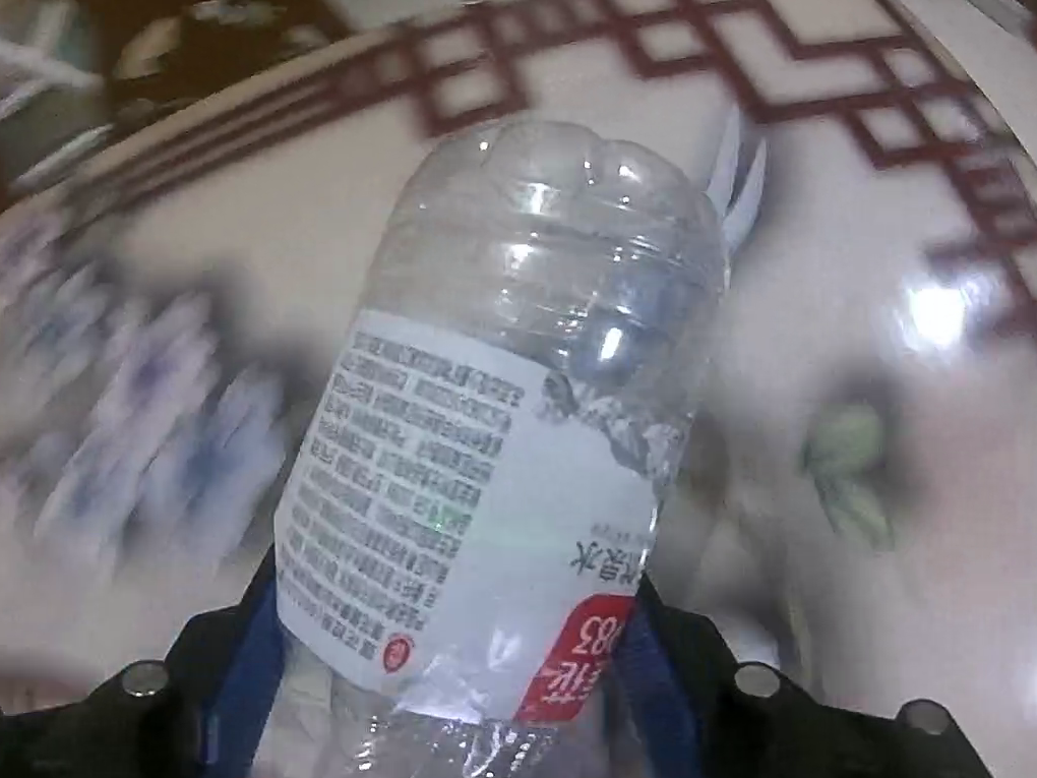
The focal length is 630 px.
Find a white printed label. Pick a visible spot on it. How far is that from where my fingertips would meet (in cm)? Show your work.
Where the fingertips would meet: pixel (451, 577), depth ≈ 12.9 cm
White printed label: pixel (460, 534), depth ≈ 8.1 cm
Ahead = object depth - fingertip depth = 8.1 - 12.9 = -4.8 cm
Right of the fingertips ≈ 0.1 cm
Down from the fingertips ≈ -2.0 cm
Straight-line distance = √(ahead² + right² + down²) = √((-4.8)² + 0.1² + (-2.0)²) = 5.2 cm
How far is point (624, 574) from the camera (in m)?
0.089
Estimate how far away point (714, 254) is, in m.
0.092
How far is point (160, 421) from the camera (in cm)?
20.2
